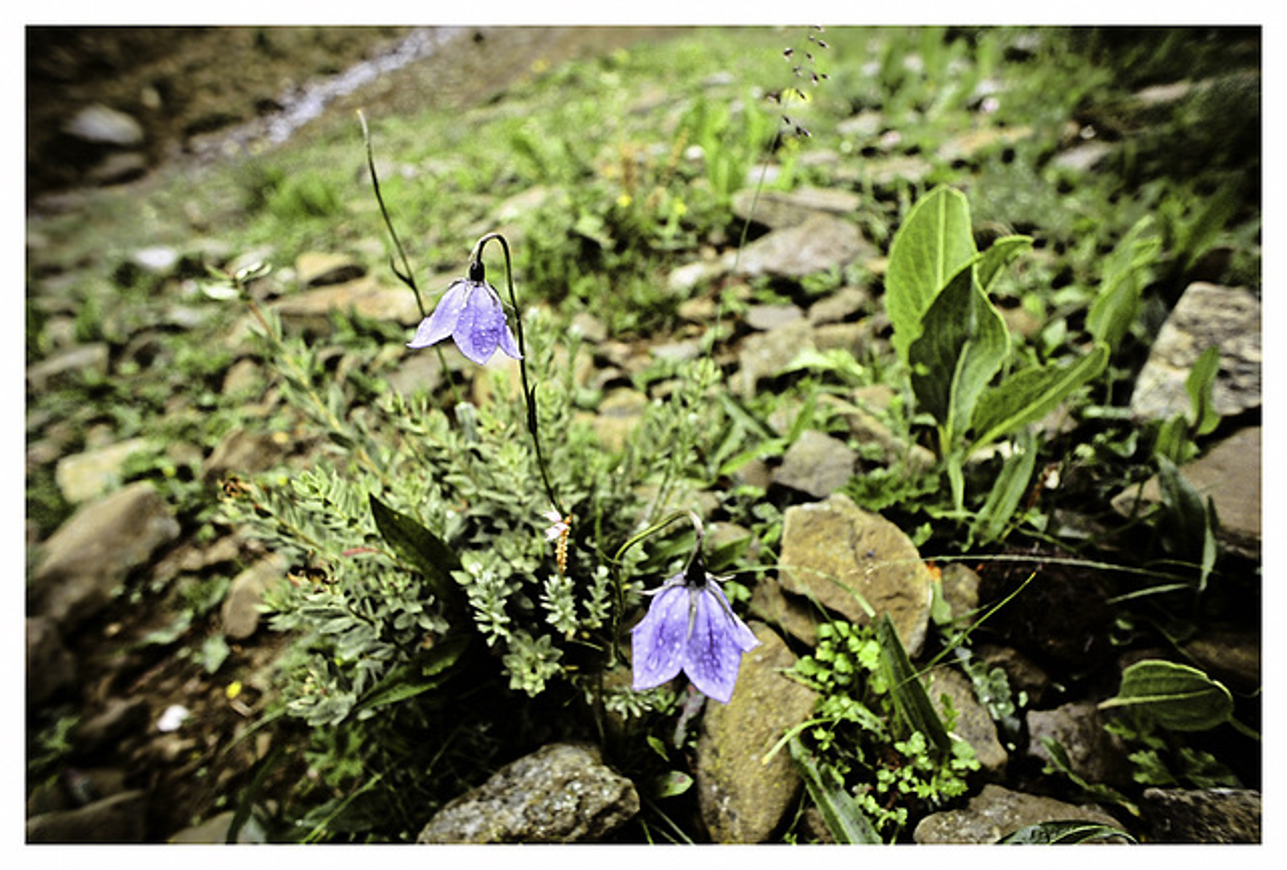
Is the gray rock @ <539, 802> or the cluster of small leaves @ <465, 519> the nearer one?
gray rock
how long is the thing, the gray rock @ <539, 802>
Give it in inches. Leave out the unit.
3
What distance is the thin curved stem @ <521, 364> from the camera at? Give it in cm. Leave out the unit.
22
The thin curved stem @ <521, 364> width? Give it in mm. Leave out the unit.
2
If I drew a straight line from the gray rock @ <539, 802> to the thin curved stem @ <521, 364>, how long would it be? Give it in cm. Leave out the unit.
17
